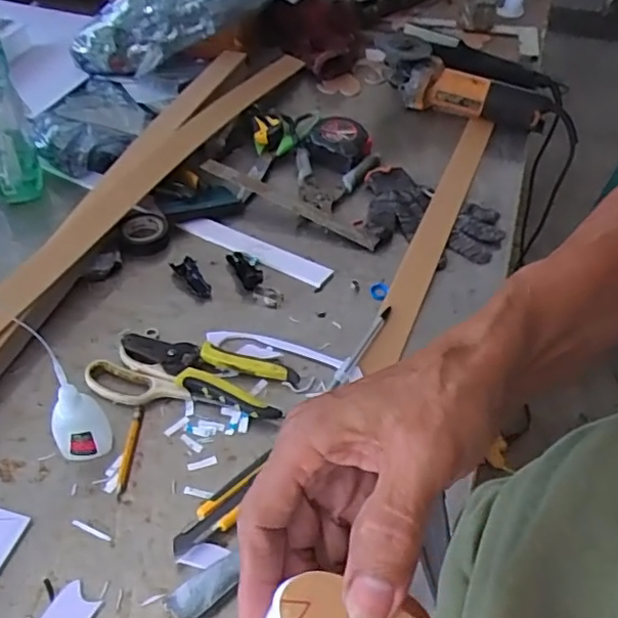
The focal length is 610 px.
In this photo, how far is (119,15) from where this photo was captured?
0.928 m

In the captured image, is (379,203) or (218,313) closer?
(218,313)

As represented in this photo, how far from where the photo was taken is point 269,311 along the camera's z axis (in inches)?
25.83

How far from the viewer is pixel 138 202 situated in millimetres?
752

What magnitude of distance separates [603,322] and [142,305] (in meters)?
0.481

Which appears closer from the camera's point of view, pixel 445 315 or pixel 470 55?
pixel 445 315

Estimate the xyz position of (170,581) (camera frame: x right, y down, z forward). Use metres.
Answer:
(-0.104, 0.204, 0.454)

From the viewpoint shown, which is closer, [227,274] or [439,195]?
[227,274]

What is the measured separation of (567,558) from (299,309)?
16.79 inches

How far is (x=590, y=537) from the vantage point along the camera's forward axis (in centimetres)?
26.3

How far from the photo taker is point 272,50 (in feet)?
3.500

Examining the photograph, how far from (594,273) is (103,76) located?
0.900m

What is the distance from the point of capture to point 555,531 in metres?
0.284

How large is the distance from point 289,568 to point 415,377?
97 mm

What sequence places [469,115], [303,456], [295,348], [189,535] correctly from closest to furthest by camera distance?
[303,456] < [189,535] < [295,348] < [469,115]

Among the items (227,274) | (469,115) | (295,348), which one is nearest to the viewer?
(295,348)

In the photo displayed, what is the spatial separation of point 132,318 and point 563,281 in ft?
1.531

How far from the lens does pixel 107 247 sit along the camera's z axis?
69.3cm

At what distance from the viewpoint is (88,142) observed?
773mm

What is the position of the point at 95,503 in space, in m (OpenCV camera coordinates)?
(-0.174, 0.159, 0.495)

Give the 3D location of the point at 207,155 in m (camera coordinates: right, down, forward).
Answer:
(-0.135, -0.204, 0.803)

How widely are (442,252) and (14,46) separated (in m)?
0.830

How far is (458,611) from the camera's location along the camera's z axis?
0.348 m
